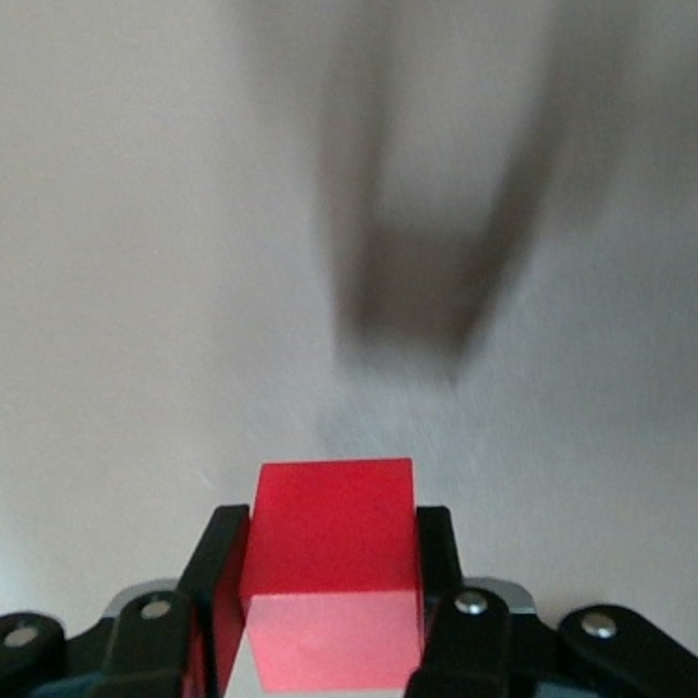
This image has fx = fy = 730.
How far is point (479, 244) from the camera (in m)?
0.18
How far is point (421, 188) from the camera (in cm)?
17.9
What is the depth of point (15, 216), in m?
0.20
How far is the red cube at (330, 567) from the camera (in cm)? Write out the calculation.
Actual span ≈ 4.7 cm
Opposite edges: (326, 461), (335, 688)
Apparent span = √((335 − 326)² + (688 − 461)²) = 227 px
Depth = focal length × actual span ÷ apparent span = 730 × 4.7 ÷ 227 = 15.1 cm
